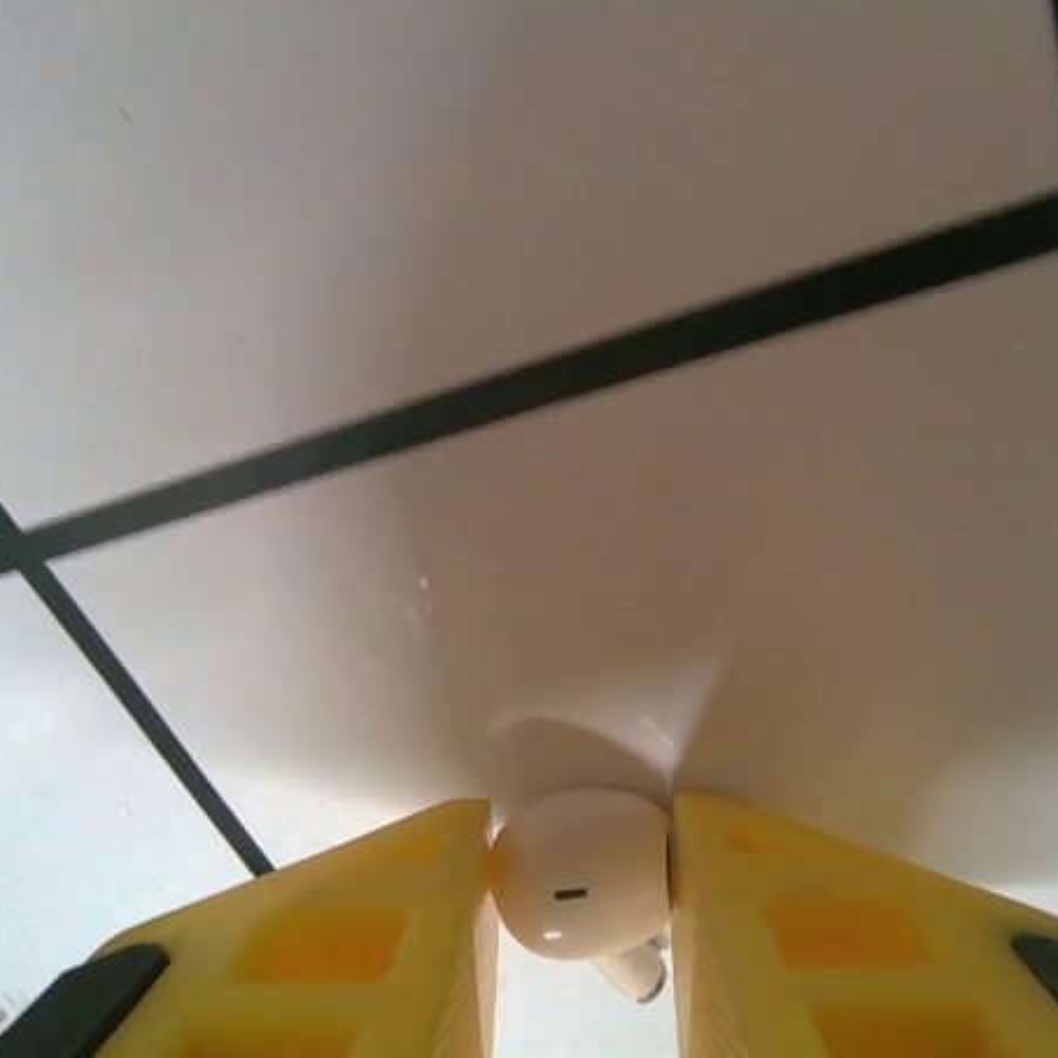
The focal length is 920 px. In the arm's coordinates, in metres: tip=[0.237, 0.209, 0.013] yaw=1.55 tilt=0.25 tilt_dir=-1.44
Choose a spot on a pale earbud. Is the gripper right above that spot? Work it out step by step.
Pale earbud: at (579, 882)
Spot straight below the gripper: (581, 848)
Error right in the picture ~ 0.001 m
Error up in the picture ~ 0.000 m
Picture right, in the arm's axes = (cos(yaw), sin(yaw)) = (cos(1.55), sin(1.55)) = (0.021, 1.000)
Picture up, in the arm's axes = (-sin(yaw), cos(yaw)) = (-1.000, 0.021)
Move = error right * picture right + error up * picture up = 0.001 * (0.021, 1.000) + 0.000 * (-1.000, 0.021) = (0.000, 0.001) m
Target = tip + move = (0.237, 0.209) + (0.000, 0.001) = (0.237, 0.210) m
Distance to move = sqrt(0.000**2 + 0.001**2) = 0.001 m
Lined up (within 0.02 m)? 0.001 < 0.02, so yes
